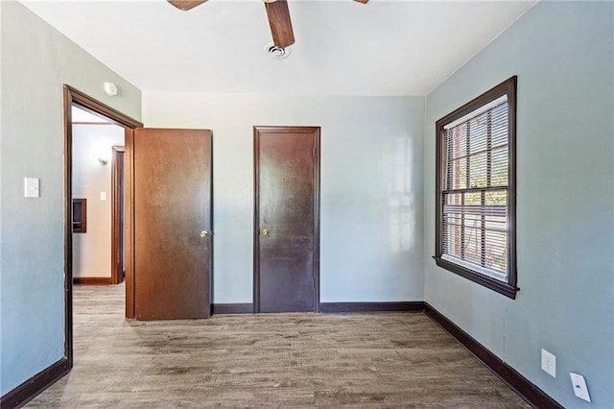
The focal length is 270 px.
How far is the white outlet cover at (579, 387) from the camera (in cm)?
140.2
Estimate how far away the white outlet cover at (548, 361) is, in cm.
158.4
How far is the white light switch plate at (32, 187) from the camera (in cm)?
173.9
